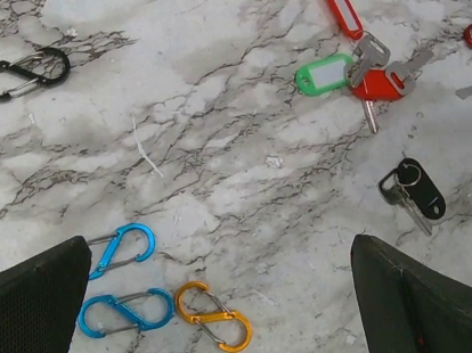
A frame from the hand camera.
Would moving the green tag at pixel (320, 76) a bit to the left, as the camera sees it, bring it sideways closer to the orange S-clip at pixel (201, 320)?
yes
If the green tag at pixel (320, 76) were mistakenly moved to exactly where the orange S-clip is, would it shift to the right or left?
left
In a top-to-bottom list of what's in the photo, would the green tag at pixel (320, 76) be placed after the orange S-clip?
no
